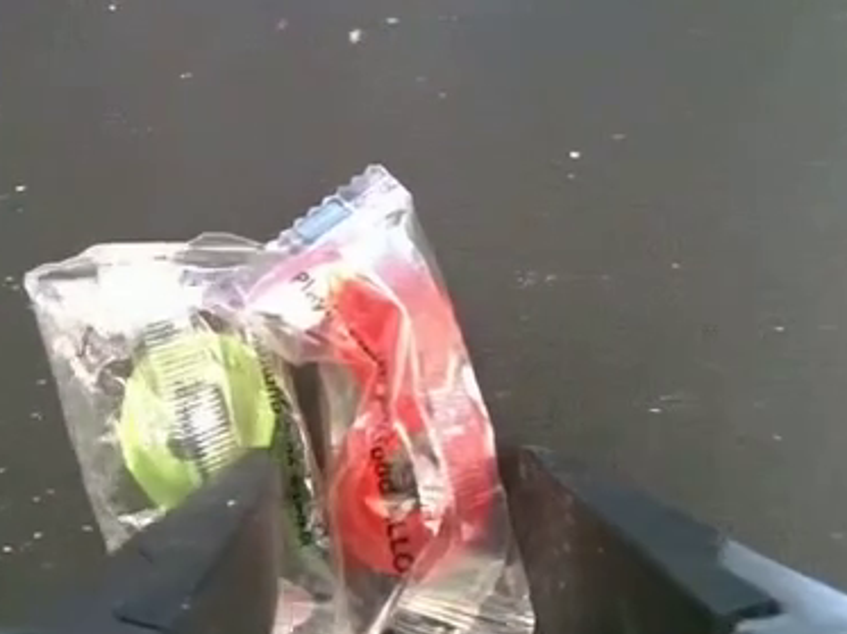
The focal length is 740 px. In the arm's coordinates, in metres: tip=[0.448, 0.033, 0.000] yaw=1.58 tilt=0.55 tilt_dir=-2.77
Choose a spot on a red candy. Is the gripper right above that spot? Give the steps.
Red candy: pixel (396, 432)
Spot straight below the gripper: (415, 475)
Gap right in the picture ~ 0.000 m
Gap up in the picture ~ 0.005 m
Picture right, in the arm's axes = (cos(yaw), sin(yaw)) = (cos(1.58), sin(1.58)) = (-0.009, 1.000)
Picture up, in the arm's axes = (-sin(yaw), cos(yaw)) = (-1.000, -0.009)
Move = gap right * picture right + gap up * picture up = 0.000 * (-0.009, 1.000) + 0.005 * (-1.000, -0.009) = (-0.005, 0.000) m
Target = tip + move = (0.448, 0.033) + (-0.005, 0.000) = (0.443, 0.033) m
Length of the move = sqrt((-0.005)**2 + 0.000**2) = 0.005 m
Lined up (within 0.02 m)? 0.005 < 0.02, so yes
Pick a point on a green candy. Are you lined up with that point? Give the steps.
Green candy: pixel (189, 416)
Spot straight below the gripper: (415, 475)
Gap right in the picture ~ -0.029 m
Gap up in the picture ~ 0.007 m
Picture right, in the arm's axes = (cos(yaw), sin(yaw)) = (cos(1.58), sin(1.58)) = (-0.009, 1.000)
Picture up, in the arm's axes = (-sin(yaw), cos(yaw)) = (-1.000, -0.009)
Move = gap right * picture right + gap up * picture up = -0.029 * (-0.009, 1.000) + 0.007 * (-1.000, -0.009) = (-0.007, -0.029) m
Target = tip + move = (0.448, 0.033) + (-0.007, -0.029) = (0.441, 0.004) m
Length of the move = sqrt((-0.007)**2 + (-0.029)**2) = 0.030 m
Lined up (within 0.02 m)? 0.030 >= 0.02, so no
